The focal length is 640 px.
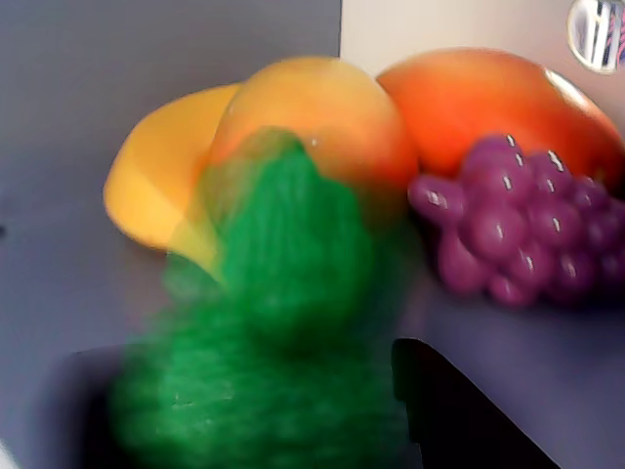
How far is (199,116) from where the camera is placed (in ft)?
0.756

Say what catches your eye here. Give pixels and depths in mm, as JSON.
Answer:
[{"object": "grapes", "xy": [517, 224], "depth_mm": 159}]

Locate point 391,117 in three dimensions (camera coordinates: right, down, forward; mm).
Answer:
(17, -34, 189)

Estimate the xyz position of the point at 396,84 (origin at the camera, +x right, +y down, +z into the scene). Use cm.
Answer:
(2.1, -4.9, 21.3)

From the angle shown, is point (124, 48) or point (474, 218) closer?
point (474, 218)

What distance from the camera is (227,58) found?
277 mm

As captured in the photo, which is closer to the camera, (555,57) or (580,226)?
(580,226)

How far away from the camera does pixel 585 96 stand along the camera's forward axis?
0.692ft

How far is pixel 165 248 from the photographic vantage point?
192 millimetres

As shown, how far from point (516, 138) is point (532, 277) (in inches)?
1.86

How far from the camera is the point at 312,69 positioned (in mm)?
191

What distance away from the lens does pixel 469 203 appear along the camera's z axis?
166mm

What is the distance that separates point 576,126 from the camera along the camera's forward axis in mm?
195

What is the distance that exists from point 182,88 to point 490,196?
0.517 feet

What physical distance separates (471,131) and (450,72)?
0.024 metres

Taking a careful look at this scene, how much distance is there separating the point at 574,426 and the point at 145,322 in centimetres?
11.6

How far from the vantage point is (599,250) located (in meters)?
0.171

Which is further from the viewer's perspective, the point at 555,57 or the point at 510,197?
the point at 555,57
